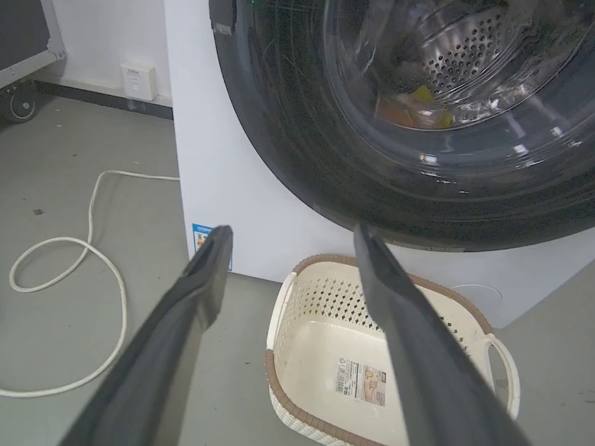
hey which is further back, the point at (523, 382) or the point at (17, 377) The point at (523, 382)
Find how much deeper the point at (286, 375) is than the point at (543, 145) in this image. 0.164 m
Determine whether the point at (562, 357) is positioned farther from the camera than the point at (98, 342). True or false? True
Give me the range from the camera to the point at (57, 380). 0.440 m
